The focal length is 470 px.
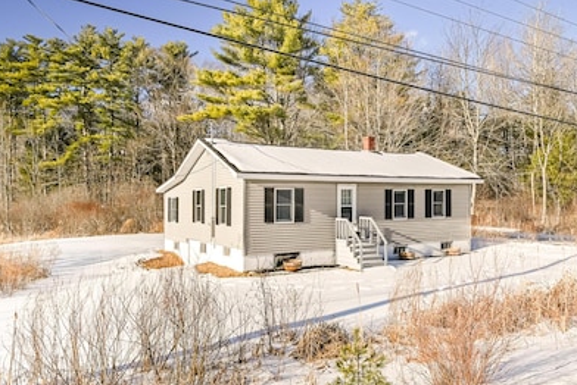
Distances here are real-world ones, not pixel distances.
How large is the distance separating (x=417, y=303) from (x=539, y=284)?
203 inches

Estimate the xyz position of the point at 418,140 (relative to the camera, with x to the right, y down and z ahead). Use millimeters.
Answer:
(8697, -3489, 30602)

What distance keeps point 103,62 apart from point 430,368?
38323 mm

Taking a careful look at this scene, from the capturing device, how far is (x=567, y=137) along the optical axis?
95.6ft

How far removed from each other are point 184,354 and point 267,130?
83.0 ft

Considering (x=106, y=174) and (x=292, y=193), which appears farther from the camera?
(x=106, y=174)

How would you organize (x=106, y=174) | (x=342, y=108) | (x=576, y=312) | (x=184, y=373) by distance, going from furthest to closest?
(x=106, y=174), (x=342, y=108), (x=576, y=312), (x=184, y=373)

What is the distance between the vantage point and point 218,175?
17579 millimetres

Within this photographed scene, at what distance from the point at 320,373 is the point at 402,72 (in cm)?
2699

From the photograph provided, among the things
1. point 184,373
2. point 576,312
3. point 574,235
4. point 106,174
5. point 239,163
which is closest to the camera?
point 184,373

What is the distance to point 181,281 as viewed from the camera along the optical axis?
7.00m

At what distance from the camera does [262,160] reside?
17012 millimetres

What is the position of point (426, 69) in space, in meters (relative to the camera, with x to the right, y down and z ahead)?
(9.72, -8.67, 32.32)

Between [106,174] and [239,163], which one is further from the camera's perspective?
[106,174]

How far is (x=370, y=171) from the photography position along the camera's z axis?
1778 centimetres

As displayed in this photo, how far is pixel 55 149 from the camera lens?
39.2m

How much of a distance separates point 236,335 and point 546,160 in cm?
2623

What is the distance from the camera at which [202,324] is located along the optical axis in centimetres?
646

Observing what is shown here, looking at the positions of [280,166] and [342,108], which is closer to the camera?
[280,166]

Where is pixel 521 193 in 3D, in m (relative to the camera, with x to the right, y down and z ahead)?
(16.69, 0.04, 32.02)

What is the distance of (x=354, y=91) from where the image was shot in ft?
96.1

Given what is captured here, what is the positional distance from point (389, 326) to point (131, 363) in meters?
3.69

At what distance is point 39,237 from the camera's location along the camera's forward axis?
26795 millimetres
